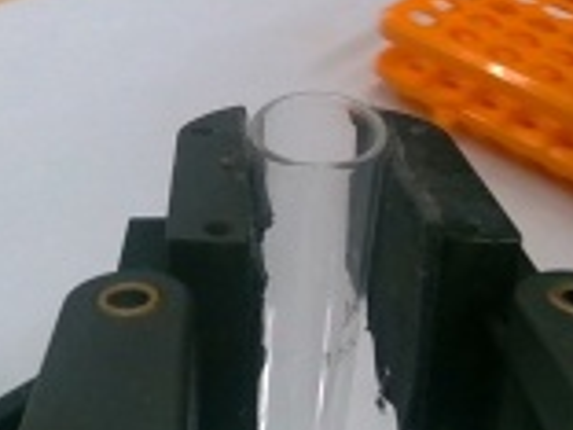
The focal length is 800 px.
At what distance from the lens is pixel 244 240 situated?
0.08 metres

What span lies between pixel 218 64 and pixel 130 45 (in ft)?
0.17

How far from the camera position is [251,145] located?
9.6 cm

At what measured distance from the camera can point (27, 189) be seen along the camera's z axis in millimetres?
351

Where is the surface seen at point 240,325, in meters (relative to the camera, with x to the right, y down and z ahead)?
(-0.005, 0.011, 0.084)

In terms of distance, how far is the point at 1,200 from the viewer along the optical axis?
344mm

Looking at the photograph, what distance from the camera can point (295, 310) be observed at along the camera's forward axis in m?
0.10

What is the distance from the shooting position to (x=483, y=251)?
0.08 meters

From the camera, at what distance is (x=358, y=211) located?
96 millimetres

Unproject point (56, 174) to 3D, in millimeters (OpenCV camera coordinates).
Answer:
(-106, -19, 360)

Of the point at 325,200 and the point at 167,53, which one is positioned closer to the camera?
the point at 325,200

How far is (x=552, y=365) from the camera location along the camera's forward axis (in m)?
0.07

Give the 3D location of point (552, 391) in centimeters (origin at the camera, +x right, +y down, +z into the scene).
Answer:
(2.2, 1.5, 6.9)

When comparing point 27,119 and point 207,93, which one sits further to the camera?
point 207,93

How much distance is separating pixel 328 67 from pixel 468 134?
0.09m

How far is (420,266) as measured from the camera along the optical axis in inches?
3.30

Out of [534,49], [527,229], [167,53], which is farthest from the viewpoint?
[167,53]

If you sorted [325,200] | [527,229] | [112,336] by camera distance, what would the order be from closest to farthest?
[112,336] → [325,200] → [527,229]

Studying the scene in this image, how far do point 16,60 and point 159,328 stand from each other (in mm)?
388

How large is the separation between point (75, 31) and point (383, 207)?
1.293ft

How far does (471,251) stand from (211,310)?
1.06 inches

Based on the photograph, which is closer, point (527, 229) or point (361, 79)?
point (527, 229)
